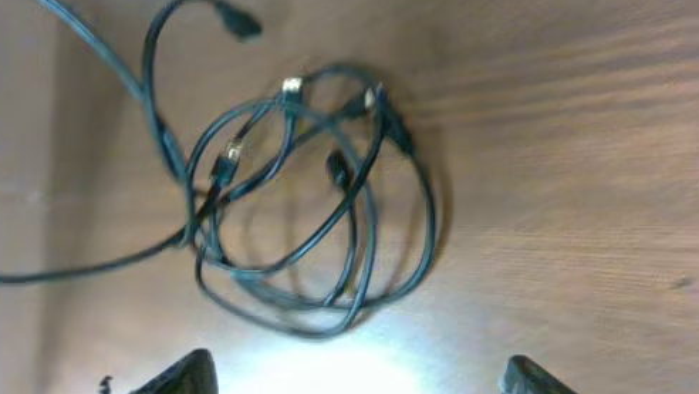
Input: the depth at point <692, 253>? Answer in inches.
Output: The camera sees point <692, 253> at a depth of 7.6 inches.
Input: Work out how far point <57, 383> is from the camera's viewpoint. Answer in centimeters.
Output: Point <57, 383> sits 77.0 centimeters from the camera.
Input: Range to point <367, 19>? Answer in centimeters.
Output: In camera coordinates, point <367, 19> has a depth of 34.2 centimeters.
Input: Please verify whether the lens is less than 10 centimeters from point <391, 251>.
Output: no
